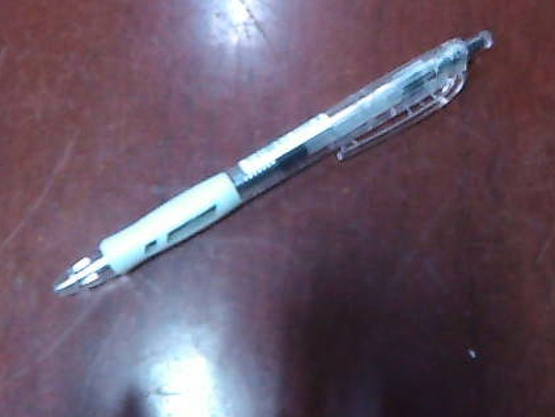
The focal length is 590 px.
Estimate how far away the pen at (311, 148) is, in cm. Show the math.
Real size ~ 14.0 cm
Edge pixels: (57, 292), (472, 58)
Apparent size = sqrt((472 - 57)**2 + (292 - 58)**2) = 476 px
Depth = focal length * real size / apparent size = 590 * 14.0 / 476 = 17.4 cm
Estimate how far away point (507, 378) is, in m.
0.158
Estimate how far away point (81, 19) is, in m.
0.191
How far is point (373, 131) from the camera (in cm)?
17.6
